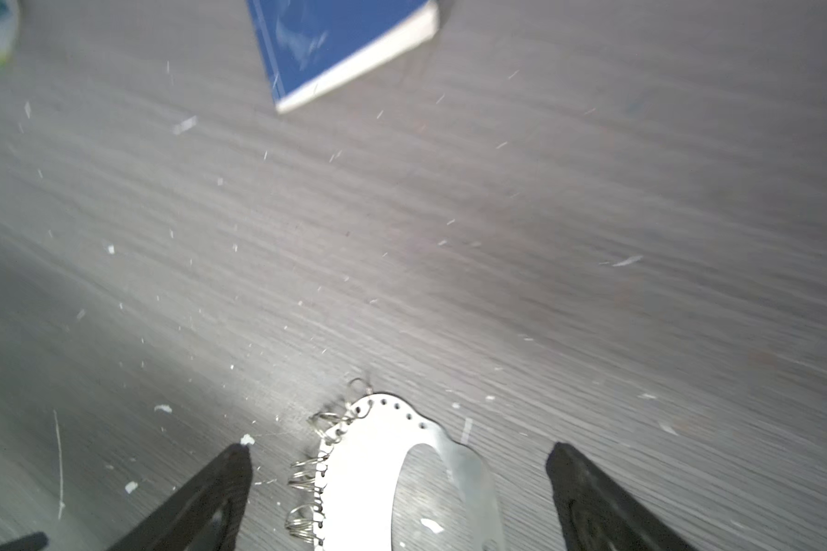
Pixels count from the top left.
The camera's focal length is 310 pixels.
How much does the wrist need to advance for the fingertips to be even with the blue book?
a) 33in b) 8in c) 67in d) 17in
b
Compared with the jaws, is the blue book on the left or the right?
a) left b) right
a
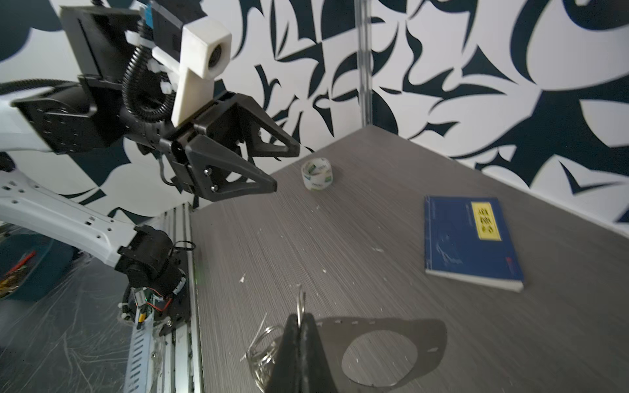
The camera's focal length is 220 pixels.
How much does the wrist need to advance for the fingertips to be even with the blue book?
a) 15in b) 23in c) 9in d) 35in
c
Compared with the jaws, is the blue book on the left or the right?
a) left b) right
b
